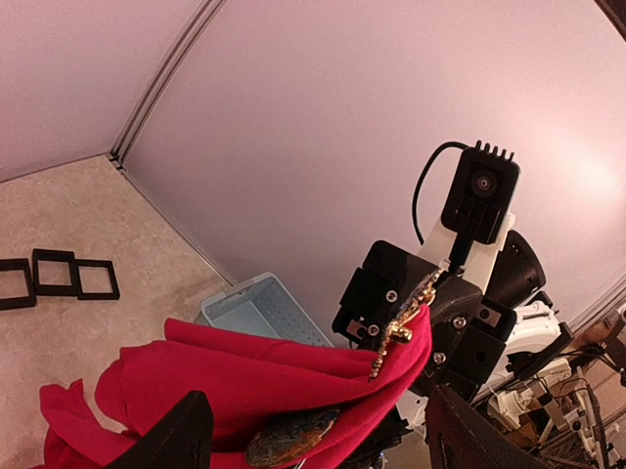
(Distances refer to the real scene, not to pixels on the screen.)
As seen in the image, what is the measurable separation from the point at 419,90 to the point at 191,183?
0.496 m

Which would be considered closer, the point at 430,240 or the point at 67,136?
the point at 430,240

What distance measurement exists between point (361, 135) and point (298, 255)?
0.875 ft

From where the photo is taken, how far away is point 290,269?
2.304 ft

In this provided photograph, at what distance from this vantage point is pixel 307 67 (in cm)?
57.3

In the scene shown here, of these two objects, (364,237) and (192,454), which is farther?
(364,237)

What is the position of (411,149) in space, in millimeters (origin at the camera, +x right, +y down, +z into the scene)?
(174, -144, 571)

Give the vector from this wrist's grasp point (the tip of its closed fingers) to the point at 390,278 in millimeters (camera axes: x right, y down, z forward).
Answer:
(44, -26, 98)

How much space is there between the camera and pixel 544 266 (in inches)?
22.18

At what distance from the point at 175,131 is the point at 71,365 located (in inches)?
20.25

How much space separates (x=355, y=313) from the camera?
0.203 metres

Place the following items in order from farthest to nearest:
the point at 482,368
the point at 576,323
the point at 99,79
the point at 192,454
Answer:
the point at 576,323
the point at 99,79
the point at 482,368
the point at 192,454

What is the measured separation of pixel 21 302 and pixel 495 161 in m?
0.528

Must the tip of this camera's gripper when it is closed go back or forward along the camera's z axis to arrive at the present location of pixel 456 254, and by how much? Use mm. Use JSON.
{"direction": "forward", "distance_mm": 101}

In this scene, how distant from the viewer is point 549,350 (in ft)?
1.277

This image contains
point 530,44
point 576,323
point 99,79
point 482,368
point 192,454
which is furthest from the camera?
point 576,323

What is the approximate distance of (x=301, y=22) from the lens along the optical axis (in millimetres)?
549

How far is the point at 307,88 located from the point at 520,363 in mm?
583

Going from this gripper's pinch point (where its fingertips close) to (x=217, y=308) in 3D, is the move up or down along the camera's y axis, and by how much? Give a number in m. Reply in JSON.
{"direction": "down", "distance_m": 0.074}

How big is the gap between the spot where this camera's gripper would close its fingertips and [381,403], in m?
0.020

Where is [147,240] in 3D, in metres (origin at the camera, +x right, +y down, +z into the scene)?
(-0.312, 0.018, 0.599)

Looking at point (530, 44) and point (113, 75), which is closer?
point (530, 44)

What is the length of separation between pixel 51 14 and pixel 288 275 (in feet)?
2.089

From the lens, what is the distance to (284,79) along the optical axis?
0.590m

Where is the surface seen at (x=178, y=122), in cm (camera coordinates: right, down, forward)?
(-28.6, -23.3, 67.1)

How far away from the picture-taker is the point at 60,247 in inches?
17.45

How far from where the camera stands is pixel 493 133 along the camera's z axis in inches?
20.61
